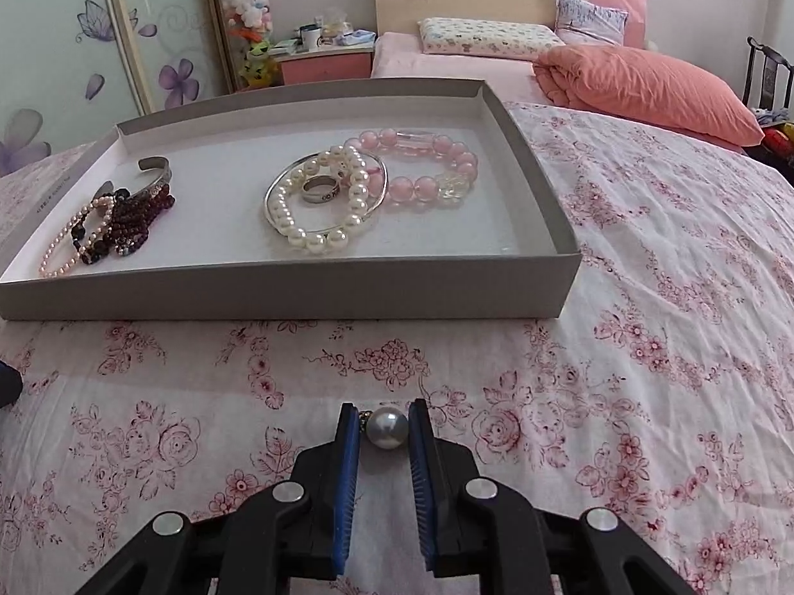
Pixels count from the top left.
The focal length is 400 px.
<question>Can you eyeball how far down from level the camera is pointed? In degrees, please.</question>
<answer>49 deg</answer>
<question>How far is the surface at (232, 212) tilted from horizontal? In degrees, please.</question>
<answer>0 deg</answer>
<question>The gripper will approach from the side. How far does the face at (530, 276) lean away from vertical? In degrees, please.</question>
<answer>1 deg</answer>
